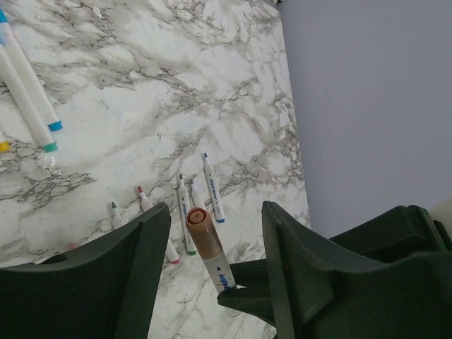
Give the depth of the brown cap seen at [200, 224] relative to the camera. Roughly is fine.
About 13 cm from the camera.

